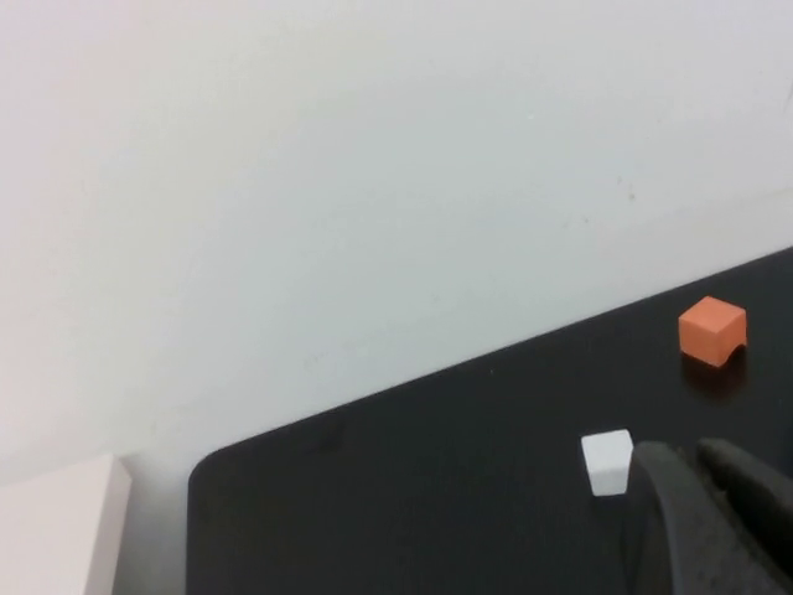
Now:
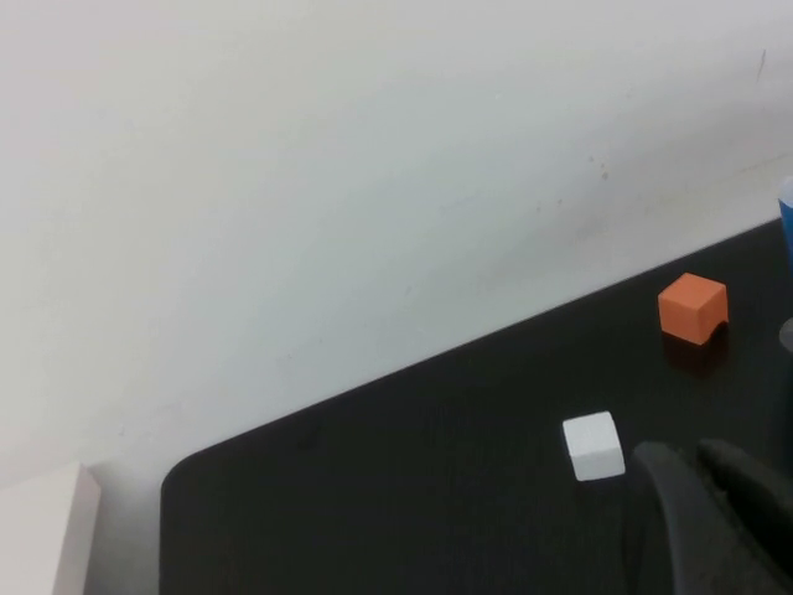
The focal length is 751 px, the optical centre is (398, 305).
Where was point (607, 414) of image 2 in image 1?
[625, 432]
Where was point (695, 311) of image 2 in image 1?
[715, 334]
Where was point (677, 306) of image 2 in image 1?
[697, 328]
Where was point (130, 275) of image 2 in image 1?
[171, 277]
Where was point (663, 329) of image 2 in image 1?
[682, 349]
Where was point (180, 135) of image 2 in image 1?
[225, 146]
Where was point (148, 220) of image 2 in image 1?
[190, 225]
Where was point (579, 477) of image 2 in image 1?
[595, 492]
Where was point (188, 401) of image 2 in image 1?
[219, 397]
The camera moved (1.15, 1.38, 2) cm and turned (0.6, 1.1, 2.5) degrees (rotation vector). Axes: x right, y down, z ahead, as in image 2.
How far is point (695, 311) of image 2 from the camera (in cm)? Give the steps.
Match in image 1: (715, 334)
Lens distortion: small
With the camera's turn undone = (715, 334) rotated by (-0.6, -1.1, -2.5) degrees = (699, 328)
Parallax in y = 328 - 311 = 17 px
Pixels from centre = 328 - 305 = 23 px
Depth = (focal length × move down - pixels from centre × move ahead) / parallax = (751 × 1.38 - 23 × 2) / 17 = (1036.38 - 46) / 17 = 990.38 / 17 = 58.3 cm
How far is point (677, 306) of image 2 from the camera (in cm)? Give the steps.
Match in image 1: (697, 328)
Lens distortion: small
With the camera's turn undone = (697, 328) rotated by (-0.6, -1.1, -2.5) degrees = (681, 323)
Parallax in y = 323 - 306 = 17 px
Pixels from centre = 323 - 305 = 18 px
Depth = (focal length × move down - pixels from centre × move ahead) / parallax = (751 × 1.38 - 18 × 2) / 17 = (1036.38 - 36) / 17 = 1000.38 / 17 = 58.8 cm
